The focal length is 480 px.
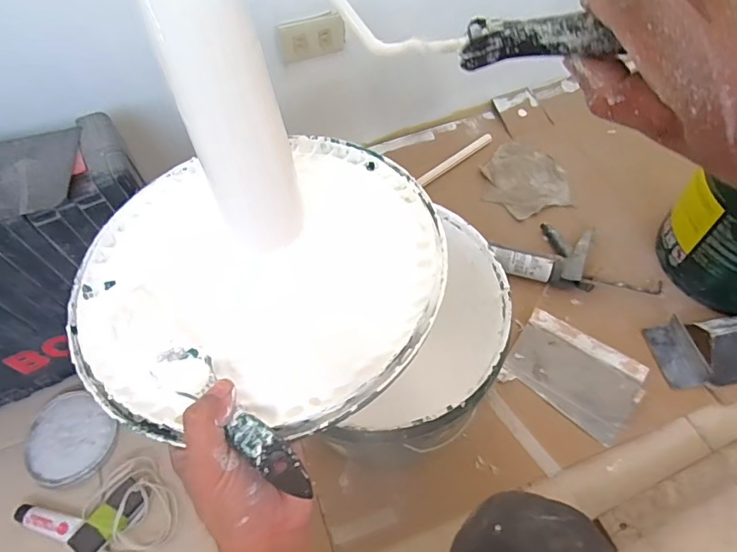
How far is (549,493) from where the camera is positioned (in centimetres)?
75.4

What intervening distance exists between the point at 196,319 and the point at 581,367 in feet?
2.269

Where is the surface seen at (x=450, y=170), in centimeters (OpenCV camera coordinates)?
(19.4, -25.0, 114.5)

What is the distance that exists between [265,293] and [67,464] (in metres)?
0.652

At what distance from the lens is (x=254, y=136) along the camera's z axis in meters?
0.307

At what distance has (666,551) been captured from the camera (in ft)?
2.274

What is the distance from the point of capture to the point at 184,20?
266 mm

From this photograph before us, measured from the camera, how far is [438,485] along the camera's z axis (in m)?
0.752

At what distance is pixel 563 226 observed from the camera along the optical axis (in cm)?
101.0

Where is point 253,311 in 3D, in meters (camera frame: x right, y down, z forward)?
(-0.089, 0.027, 0.374)

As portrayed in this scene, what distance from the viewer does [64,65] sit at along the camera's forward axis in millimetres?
878

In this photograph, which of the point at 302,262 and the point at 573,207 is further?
the point at 573,207

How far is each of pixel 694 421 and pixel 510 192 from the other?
1.828 ft

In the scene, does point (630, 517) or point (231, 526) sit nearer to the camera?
point (231, 526)

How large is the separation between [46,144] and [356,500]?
0.662 meters

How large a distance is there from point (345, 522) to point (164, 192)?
21.94 inches

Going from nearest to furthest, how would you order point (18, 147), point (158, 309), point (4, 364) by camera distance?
point (158, 309), point (18, 147), point (4, 364)

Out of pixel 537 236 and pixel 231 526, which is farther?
pixel 537 236

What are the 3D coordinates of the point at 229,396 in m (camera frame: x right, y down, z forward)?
(-0.087, 0.076, 0.303)

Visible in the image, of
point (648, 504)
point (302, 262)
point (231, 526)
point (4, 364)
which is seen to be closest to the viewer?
point (231, 526)

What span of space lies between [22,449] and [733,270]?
1216 mm

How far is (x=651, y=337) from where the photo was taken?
88.6 cm

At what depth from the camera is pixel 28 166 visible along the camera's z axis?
0.590m
